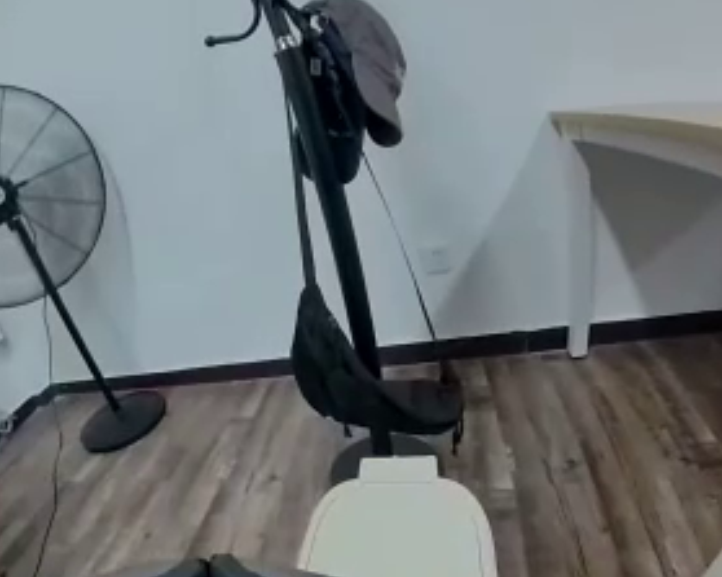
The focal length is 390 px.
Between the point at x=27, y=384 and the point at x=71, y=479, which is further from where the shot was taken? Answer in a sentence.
The point at x=27, y=384 is further.
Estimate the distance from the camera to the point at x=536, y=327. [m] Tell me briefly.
1.4 meters, roughly.
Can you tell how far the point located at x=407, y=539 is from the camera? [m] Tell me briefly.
About 0.4 meters.
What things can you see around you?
Fan, black stand, caps, black bag, table, wall outlet, rounded white object
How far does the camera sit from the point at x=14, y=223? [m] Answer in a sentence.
The point at x=14, y=223 sits about 1.0 meters away.
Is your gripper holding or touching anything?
Nothing that I can see
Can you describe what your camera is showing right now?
I see a room with a wood-look floor and pale walls, where a black stand holding caps and a black bag stands between a pedestal fan and a light-coloured table, with a rounded white object in front.
